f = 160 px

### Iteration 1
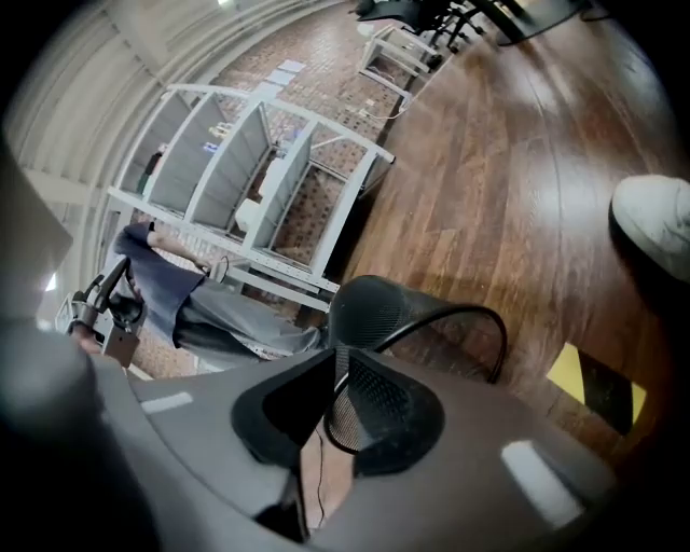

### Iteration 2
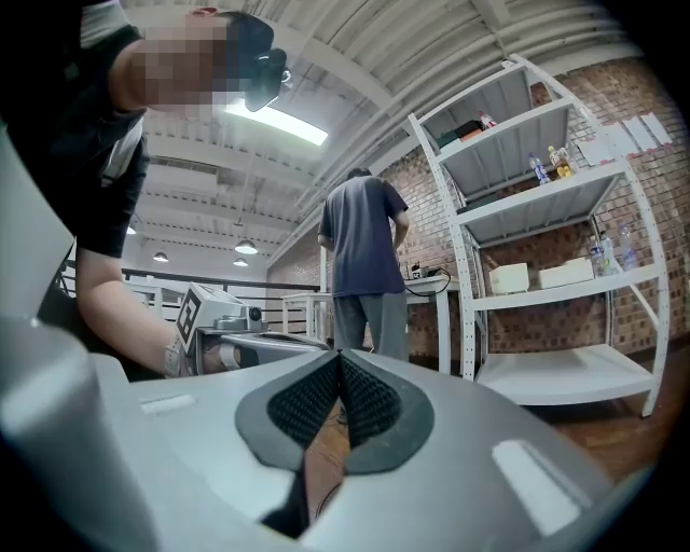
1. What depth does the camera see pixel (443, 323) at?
0.759 metres
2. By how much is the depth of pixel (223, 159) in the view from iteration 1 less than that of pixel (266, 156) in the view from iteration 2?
1.426 metres
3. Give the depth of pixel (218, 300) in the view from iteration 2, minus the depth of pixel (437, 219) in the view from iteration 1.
-0.246 metres
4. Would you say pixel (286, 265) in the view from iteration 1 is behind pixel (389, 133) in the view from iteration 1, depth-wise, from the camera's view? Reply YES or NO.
NO
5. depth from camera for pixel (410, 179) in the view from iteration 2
1.635 metres
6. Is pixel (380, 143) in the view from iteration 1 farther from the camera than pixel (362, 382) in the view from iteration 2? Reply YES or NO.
YES
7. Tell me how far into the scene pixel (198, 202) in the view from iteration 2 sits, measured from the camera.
2.826 metres
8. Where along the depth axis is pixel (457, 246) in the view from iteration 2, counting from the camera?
0.695 metres
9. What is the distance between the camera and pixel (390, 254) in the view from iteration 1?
0.581 metres
